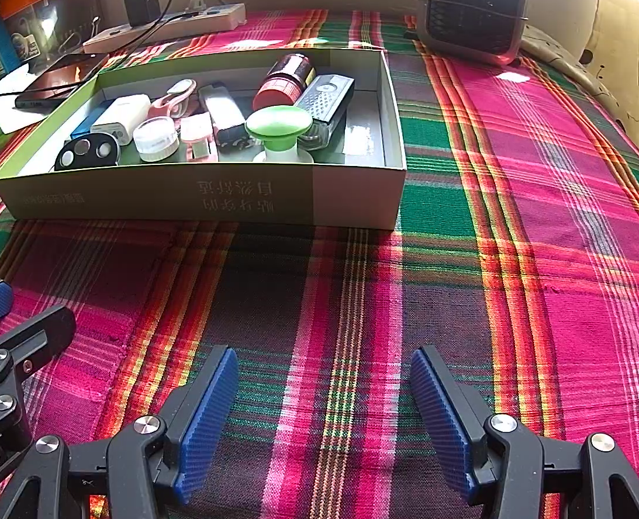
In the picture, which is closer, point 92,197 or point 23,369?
point 23,369

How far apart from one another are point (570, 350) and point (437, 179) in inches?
4.45

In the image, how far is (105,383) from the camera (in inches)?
4.58

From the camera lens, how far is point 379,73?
230mm

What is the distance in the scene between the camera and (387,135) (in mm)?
186

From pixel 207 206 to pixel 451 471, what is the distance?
5.55 inches

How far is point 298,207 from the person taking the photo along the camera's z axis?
0.155 meters

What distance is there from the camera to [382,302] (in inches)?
5.48

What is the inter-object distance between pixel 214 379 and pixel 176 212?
9.5 cm

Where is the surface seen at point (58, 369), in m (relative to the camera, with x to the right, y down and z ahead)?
(-0.111, 0.046, 0.118)

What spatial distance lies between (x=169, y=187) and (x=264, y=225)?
4.7cm

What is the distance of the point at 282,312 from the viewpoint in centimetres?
13.7

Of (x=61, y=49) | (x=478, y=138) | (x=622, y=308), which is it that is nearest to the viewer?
(x=622, y=308)

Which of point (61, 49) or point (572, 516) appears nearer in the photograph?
point (572, 516)

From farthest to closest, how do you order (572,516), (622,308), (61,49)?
(61,49), (622,308), (572,516)

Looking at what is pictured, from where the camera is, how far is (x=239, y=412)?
0.112 m

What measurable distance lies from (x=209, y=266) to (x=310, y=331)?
0.054 meters

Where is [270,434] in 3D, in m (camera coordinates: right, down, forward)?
(-0.016, 0.057, 0.108)

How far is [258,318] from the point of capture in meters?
0.136

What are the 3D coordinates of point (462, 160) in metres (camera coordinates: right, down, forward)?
(0.085, -0.060, 0.198)

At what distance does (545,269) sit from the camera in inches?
5.79

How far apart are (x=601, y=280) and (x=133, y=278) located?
0.751ft
